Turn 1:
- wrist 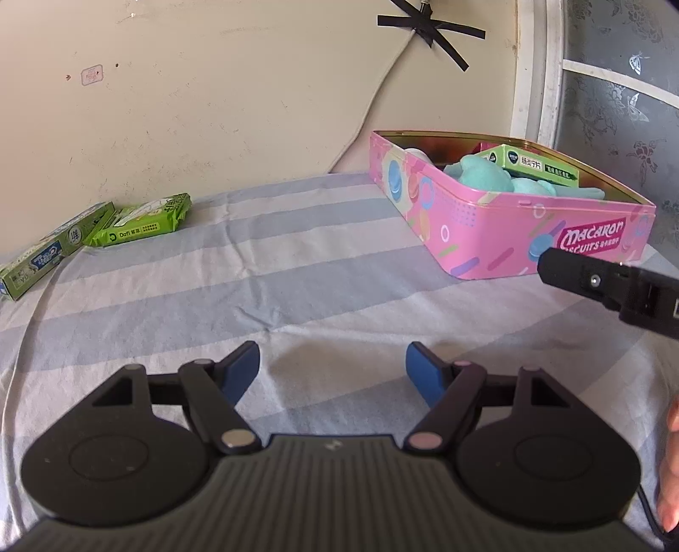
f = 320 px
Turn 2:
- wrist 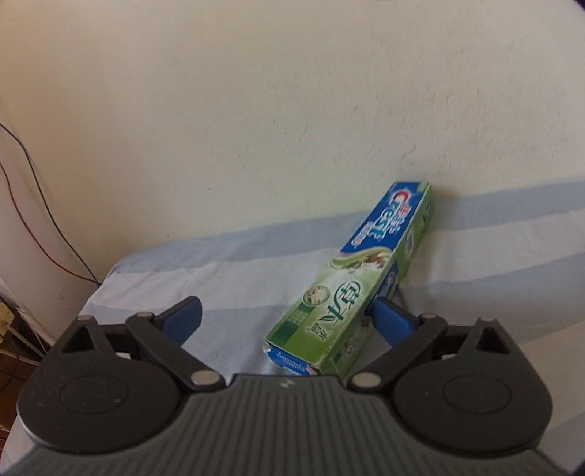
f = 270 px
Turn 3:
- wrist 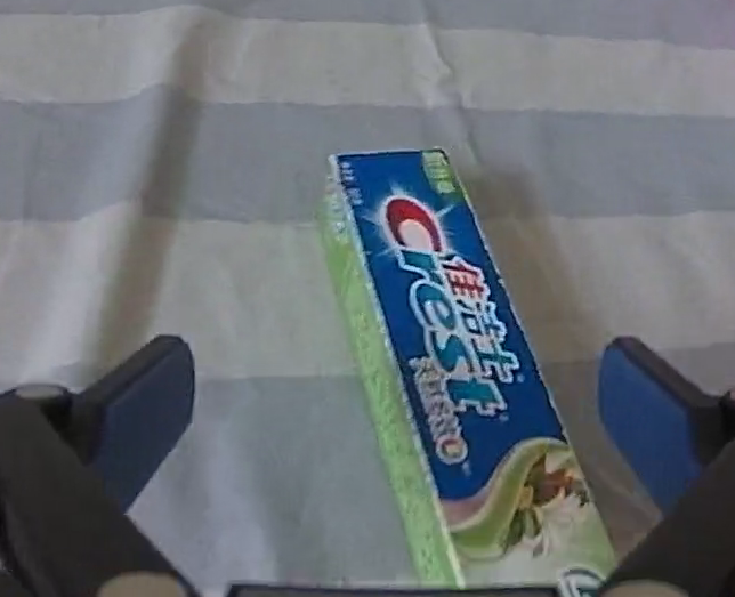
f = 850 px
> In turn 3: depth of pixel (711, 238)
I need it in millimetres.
335
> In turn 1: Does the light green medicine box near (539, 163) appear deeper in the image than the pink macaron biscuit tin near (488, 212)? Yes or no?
yes
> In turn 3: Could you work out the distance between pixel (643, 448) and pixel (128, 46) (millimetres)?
296
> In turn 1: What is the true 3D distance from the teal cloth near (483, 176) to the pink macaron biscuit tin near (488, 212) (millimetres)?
62
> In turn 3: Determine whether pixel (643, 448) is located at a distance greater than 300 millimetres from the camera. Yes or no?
no
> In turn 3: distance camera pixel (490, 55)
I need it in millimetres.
392
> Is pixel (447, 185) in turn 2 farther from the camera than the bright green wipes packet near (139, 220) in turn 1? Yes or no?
no
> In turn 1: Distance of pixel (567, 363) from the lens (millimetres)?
151
